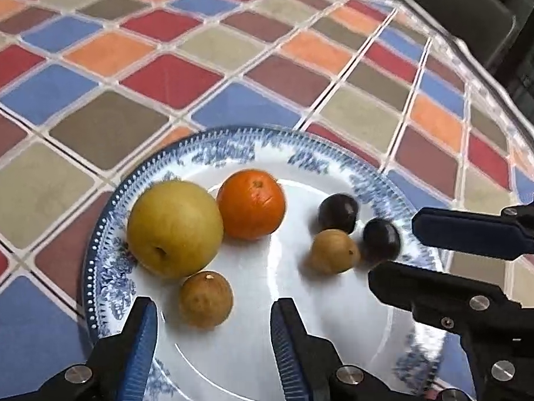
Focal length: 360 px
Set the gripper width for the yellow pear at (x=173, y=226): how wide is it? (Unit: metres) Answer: 0.048 m
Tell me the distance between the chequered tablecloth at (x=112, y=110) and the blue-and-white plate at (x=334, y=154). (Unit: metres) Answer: 0.169 m
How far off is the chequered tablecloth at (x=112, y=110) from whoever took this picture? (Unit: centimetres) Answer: 26.2 cm
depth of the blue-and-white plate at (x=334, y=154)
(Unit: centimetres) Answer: 24.7 cm
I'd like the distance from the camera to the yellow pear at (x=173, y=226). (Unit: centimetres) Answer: 16.4 cm
